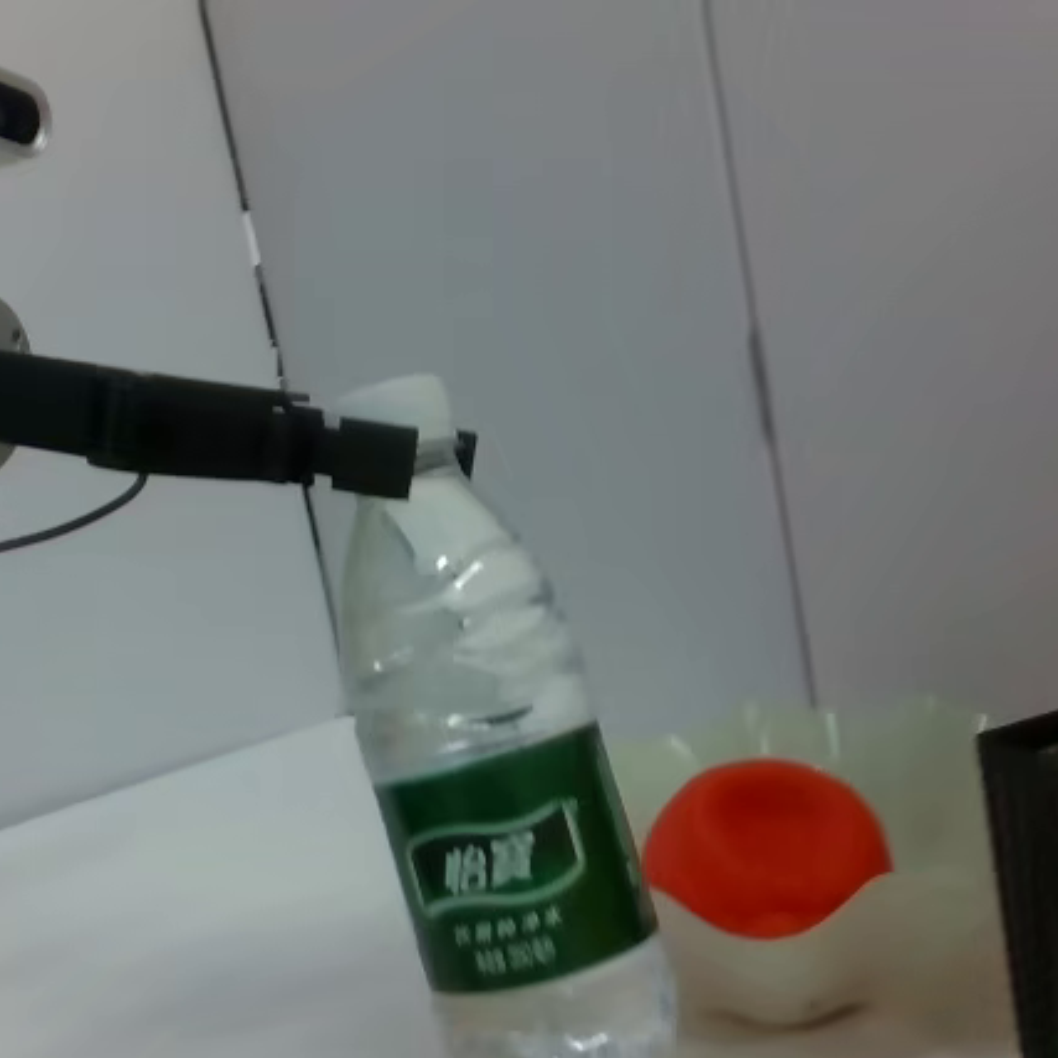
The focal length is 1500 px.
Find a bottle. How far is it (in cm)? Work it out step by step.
Pixel: (536, 930)
Edge pixels: (368, 769), (589, 704)
Span in the image = sqrt((589 - 368)^2 + (769 - 704)^2) = 230 px
True span ≈ 5.8 cm
Distance = focal length * true span / span in the image = 1500 * 5.8 / 230 = 37.8 cm
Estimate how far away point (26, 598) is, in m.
0.906
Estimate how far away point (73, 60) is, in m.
0.885
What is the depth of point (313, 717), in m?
0.996
